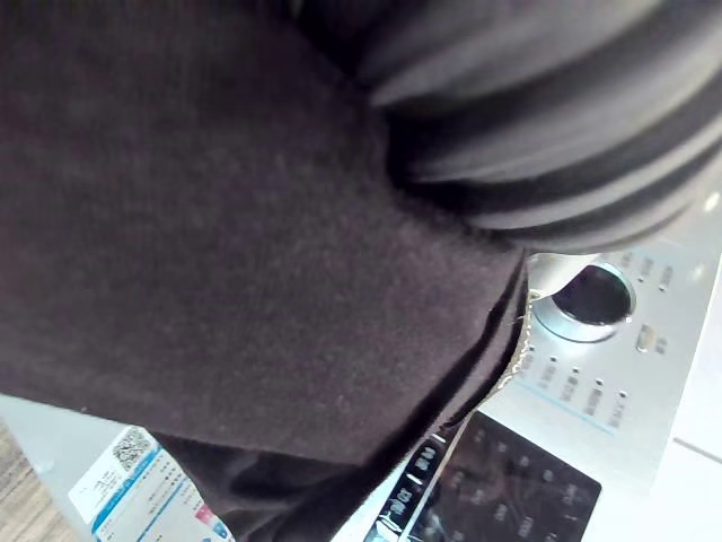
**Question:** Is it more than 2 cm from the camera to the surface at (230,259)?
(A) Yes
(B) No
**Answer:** (A)

